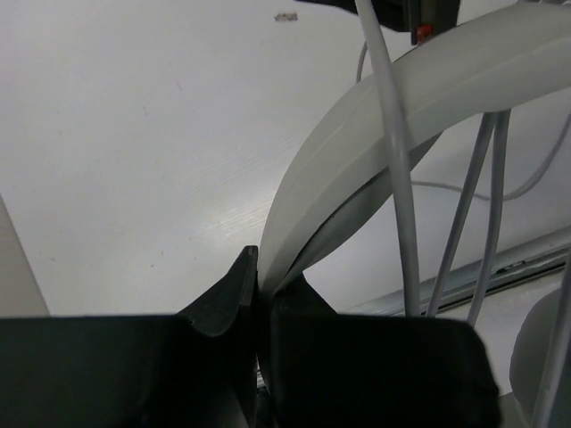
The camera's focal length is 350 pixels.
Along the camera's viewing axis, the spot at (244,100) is 18.7 inches out.
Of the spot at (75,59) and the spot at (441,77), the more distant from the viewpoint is the spot at (75,59).
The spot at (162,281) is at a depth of 20.5 inches.
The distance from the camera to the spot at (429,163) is 16.9 inches.
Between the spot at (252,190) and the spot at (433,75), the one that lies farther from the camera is the spot at (252,190).
